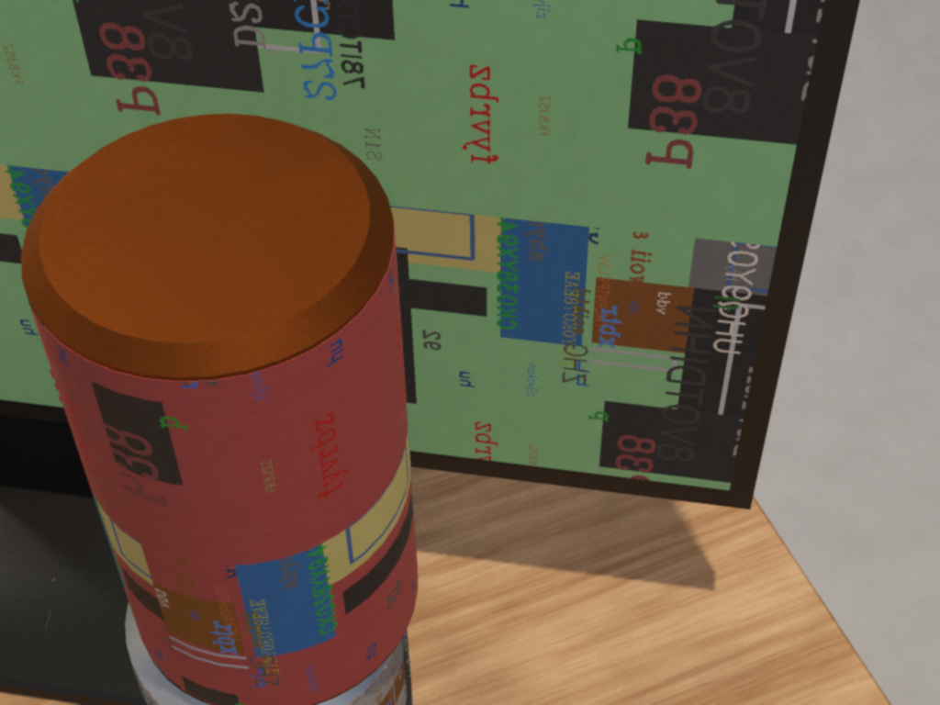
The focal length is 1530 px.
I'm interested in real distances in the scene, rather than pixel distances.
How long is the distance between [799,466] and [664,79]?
1383 millimetres

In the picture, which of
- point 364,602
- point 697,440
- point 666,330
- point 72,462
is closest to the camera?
point 364,602

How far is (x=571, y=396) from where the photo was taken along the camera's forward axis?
53.6 cm

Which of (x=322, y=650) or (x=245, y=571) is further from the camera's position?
(x=322, y=650)

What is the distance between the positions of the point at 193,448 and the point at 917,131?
2016 millimetres

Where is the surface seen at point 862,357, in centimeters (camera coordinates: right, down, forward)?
(47.8, 0.6, 186.4)

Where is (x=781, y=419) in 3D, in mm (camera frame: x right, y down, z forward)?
(367, 78, 1802)

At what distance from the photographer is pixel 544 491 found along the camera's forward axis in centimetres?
66.6

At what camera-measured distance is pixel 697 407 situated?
0.530 meters

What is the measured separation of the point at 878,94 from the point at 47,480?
1773mm

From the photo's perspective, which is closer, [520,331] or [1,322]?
[520,331]

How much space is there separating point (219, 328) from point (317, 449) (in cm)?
3.4

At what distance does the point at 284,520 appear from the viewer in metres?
0.285

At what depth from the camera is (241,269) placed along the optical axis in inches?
10.29

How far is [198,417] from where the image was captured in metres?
0.258

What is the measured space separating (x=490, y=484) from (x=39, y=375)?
0.200 meters

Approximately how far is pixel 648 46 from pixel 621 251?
0.261 feet

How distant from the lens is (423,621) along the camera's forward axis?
2.047 feet

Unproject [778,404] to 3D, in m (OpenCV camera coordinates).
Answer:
(0.367, 0.062, 1.817)

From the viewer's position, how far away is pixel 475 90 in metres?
0.441

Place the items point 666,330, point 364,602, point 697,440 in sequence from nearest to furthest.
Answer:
point 364,602, point 666,330, point 697,440

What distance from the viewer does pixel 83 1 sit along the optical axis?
0.440m
